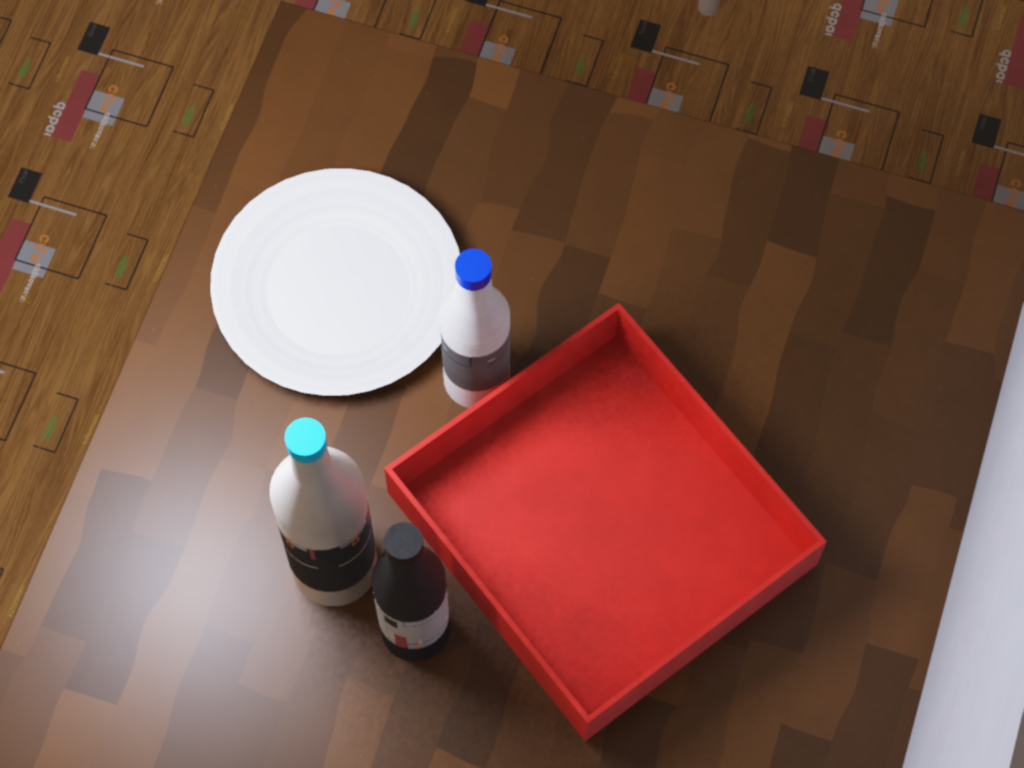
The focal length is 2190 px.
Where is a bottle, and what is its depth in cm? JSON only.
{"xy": [323, 517], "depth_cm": 172.3}
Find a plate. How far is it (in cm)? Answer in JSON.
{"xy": [334, 281], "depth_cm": 202.6}
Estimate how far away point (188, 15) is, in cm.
293.4
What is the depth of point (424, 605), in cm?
175.7
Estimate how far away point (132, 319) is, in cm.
275.8
